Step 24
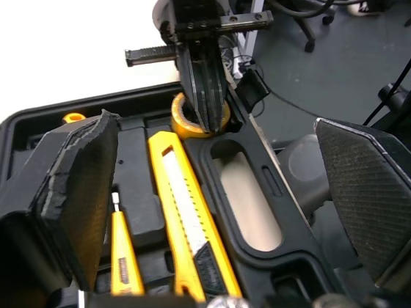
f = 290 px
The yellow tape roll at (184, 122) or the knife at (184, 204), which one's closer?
the knife
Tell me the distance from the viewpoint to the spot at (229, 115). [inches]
10 inches
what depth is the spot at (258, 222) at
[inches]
8 inches
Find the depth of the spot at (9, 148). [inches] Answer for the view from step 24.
9 inches
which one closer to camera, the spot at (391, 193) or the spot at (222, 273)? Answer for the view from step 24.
the spot at (391, 193)
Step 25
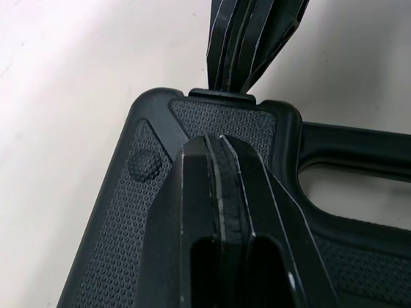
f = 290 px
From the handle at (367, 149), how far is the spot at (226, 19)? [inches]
3 inches
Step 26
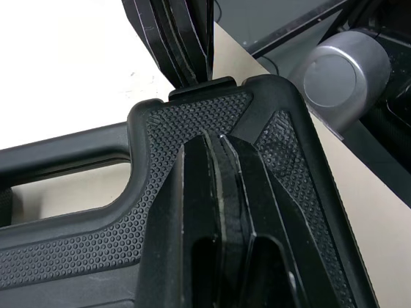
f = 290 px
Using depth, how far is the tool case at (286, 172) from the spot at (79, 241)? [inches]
3 inches
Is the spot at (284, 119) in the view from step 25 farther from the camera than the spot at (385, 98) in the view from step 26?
no
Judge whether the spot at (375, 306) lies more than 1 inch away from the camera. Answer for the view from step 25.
yes
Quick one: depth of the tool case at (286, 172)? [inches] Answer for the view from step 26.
4 inches
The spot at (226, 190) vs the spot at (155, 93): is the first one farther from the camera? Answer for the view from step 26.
no
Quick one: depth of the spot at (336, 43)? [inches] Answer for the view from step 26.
12 inches
